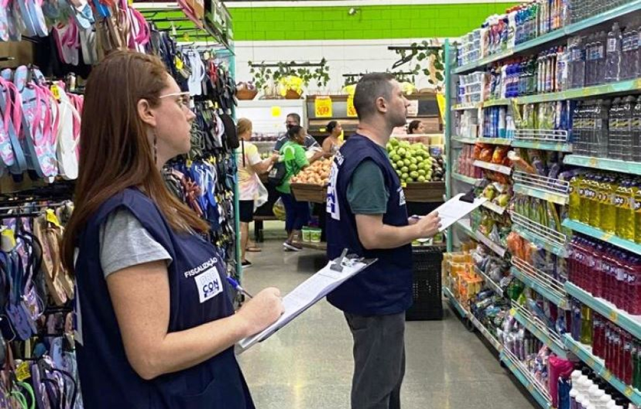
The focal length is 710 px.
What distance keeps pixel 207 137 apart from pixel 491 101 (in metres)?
2.04

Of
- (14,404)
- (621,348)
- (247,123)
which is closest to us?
(14,404)

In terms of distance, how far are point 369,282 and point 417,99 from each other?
9.41m

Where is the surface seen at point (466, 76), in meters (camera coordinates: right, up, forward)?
(1.24, 1.09, 6.09)

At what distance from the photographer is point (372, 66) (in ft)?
52.0

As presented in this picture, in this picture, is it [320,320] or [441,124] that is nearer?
[320,320]

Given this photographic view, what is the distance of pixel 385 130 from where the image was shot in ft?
10.3

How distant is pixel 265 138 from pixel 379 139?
9670mm

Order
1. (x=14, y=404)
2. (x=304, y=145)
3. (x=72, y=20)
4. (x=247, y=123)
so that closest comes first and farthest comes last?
1. (x=14, y=404)
2. (x=72, y=20)
3. (x=247, y=123)
4. (x=304, y=145)

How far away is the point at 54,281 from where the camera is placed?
222cm

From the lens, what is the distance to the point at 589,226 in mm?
3258

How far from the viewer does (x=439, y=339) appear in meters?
5.66

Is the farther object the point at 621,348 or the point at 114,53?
the point at 621,348

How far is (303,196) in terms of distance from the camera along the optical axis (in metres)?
8.75

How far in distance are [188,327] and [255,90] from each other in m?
10.3

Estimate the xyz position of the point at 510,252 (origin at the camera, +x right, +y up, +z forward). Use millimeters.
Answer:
(1259, -317, 4727)

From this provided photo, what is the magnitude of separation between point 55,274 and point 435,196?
228 inches

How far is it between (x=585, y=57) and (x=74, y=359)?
2.59m

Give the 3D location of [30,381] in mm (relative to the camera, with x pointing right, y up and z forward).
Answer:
(-867, -529, 2133)

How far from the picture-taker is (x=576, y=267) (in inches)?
135

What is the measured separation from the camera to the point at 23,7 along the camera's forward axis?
202 centimetres

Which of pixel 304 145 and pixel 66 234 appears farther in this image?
pixel 304 145

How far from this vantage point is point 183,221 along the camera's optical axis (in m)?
1.57
